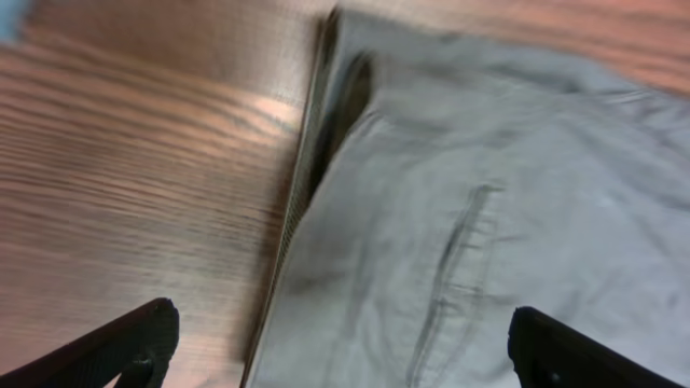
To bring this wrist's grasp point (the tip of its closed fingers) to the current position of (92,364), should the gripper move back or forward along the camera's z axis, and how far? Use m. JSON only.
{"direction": "back", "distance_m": 0.031}

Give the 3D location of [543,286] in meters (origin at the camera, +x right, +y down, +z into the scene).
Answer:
(0.142, 0.066, 0.249)

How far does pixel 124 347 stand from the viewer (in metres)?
0.074

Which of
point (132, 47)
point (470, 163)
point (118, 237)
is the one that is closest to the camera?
point (132, 47)

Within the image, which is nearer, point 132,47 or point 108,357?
point 108,357

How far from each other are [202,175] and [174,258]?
0.046m

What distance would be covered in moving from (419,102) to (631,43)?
14.0 cm

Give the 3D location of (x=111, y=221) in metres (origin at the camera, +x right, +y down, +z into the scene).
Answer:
(-0.111, 0.013, 0.165)

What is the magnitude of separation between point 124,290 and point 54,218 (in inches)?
1.84

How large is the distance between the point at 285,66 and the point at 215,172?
0.200 ft

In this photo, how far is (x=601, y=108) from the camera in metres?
0.216

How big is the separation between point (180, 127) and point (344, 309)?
0.136m

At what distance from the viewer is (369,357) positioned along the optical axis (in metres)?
0.229

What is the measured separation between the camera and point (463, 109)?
19.3cm

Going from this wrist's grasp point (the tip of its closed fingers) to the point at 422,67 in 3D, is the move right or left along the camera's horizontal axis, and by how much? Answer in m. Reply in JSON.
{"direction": "right", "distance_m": 0.040}

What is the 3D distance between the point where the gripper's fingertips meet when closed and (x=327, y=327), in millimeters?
128

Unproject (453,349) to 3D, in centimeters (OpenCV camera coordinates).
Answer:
(7.6, 10.9, 24.6)

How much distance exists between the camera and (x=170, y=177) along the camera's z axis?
0.543 ft

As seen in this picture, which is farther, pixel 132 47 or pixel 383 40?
pixel 383 40

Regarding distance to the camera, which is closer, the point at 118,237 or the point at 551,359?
the point at 551,359

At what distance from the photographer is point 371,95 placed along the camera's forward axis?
17.8cm

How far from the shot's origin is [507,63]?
191 mm

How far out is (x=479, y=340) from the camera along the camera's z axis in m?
0.249

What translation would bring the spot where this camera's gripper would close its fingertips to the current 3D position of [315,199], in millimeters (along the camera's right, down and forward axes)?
(-15, -31, 91)

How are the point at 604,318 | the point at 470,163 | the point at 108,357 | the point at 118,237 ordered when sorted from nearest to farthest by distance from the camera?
the point at 108,357, the point at 118,237, the point at 470,163, the point at 604,318

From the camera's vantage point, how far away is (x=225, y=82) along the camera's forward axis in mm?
159

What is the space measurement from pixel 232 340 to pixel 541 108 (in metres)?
0.225
